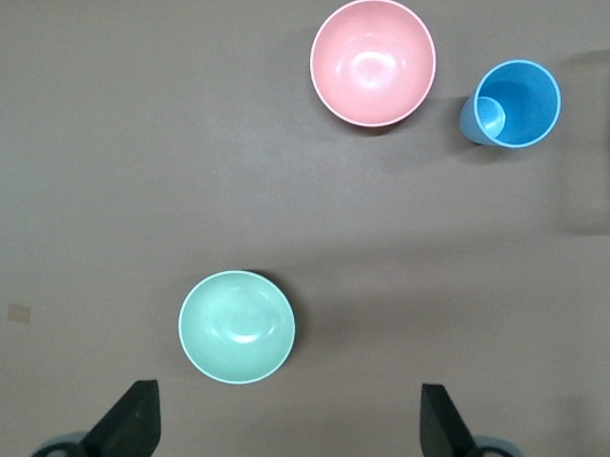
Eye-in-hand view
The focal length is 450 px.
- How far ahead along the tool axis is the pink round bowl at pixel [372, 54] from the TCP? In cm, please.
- 37.5 cm
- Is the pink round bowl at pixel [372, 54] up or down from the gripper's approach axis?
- Up
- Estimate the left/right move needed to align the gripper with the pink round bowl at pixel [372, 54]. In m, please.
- Right by 0.071 m
